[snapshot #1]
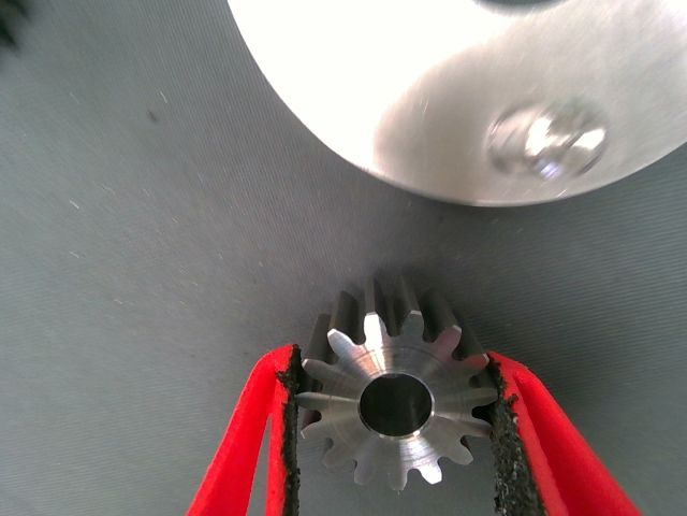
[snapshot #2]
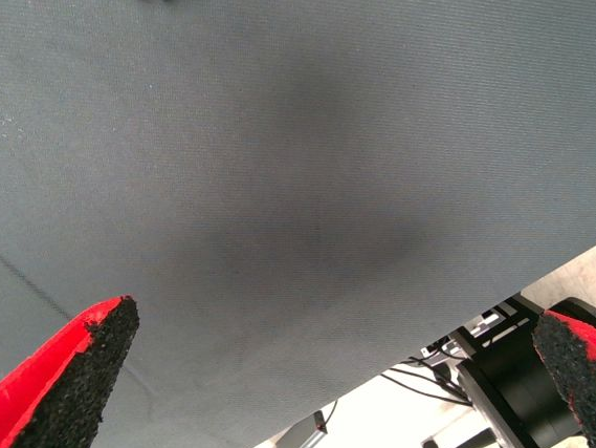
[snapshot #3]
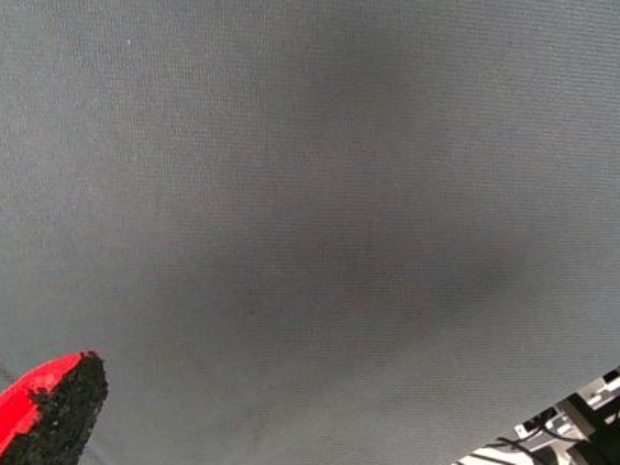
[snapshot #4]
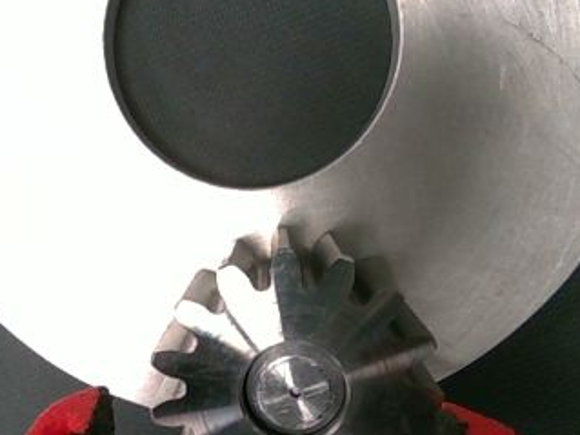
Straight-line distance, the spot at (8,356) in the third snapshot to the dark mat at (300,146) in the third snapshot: 4.2 inches.
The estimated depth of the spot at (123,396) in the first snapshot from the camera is 5.1 inches.
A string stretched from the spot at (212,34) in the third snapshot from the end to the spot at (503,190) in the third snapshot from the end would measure 5.6 inches.
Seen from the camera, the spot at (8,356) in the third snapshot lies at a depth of 6.9 inches.
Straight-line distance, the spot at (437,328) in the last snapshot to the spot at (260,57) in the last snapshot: 2.2 inches.
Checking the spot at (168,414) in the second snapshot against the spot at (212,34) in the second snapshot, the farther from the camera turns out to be the spot at (168,414) in the second snapshot.
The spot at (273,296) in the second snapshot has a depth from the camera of 7.4 inches.
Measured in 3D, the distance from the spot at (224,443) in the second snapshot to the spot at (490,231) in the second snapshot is 7.0 inches.
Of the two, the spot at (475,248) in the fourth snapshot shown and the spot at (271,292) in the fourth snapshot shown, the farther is the spot at (475,248) in the fourth snapshot shown.
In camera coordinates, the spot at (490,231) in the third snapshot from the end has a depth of 7.7 inches.
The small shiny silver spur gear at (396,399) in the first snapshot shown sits 3.4 inches from the camera.
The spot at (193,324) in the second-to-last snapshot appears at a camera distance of 7.1 inches.
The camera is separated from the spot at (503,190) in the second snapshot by 7.4 inches.
